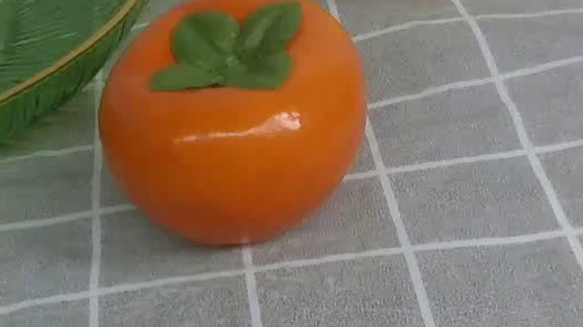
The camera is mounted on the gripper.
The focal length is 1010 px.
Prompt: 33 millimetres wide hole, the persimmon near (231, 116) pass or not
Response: No

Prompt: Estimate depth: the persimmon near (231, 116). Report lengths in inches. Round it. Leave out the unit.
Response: 11

